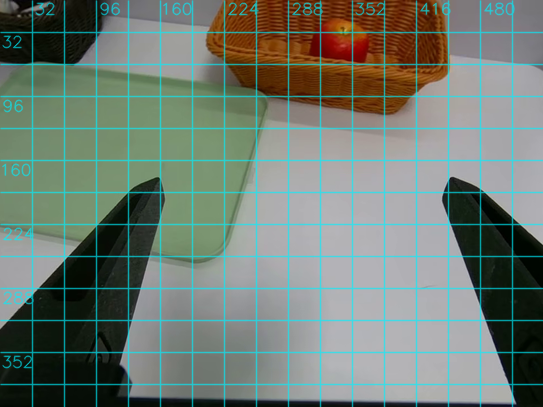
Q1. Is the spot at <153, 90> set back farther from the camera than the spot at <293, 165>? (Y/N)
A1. Y.

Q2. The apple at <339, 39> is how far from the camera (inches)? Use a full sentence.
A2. The depth at the apple at <339, 39> is 18.1 inches.

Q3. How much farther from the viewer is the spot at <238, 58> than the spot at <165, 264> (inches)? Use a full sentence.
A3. Relative to the spot at <165, 264>, the spot at <238, 58> is further back by 2.4 inches.

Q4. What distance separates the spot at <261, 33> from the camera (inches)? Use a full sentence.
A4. Along the camera's viewing axis, the spot at <261, 33> is 22.7 inches out.

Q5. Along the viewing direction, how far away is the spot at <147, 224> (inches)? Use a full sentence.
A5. Relative to the camera, the spot at <147, 224> sits at a depth of 4.1 inches.

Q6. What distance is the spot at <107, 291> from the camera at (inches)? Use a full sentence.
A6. Along the camera's viewing axis, the spot at <107, 291> is 3.0 inches out.

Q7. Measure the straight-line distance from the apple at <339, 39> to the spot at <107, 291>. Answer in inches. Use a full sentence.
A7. Going straight from the apple at <339, 39> to the spot at <107, 291> covers 18.1 inches.

